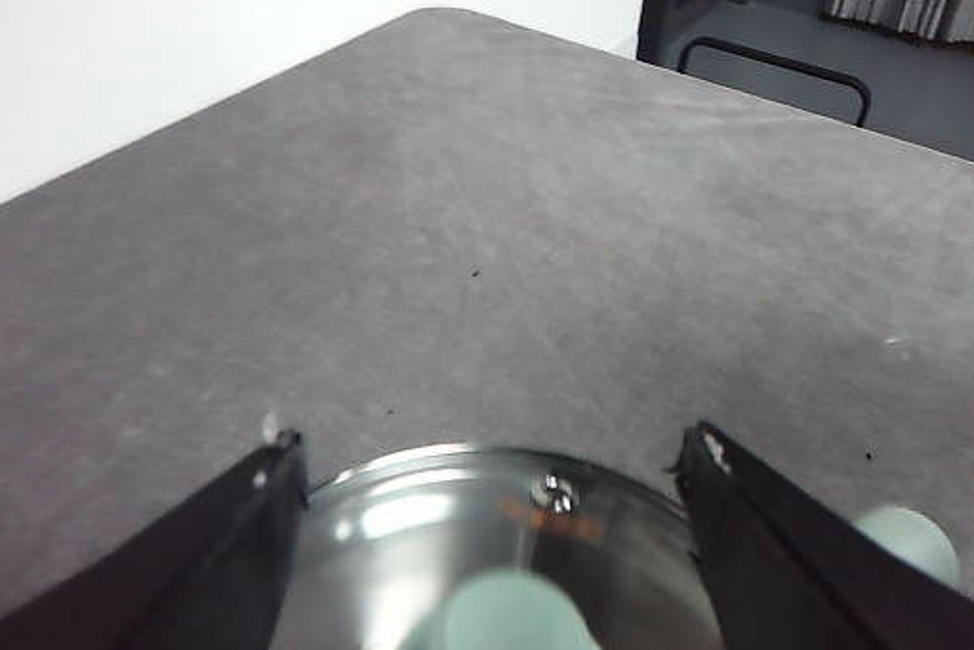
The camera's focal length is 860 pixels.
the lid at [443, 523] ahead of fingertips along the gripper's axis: 9.7 centimetres
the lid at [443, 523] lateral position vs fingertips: 1.6 centimetres to the left
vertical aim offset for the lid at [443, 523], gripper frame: 8.8 centimetres down
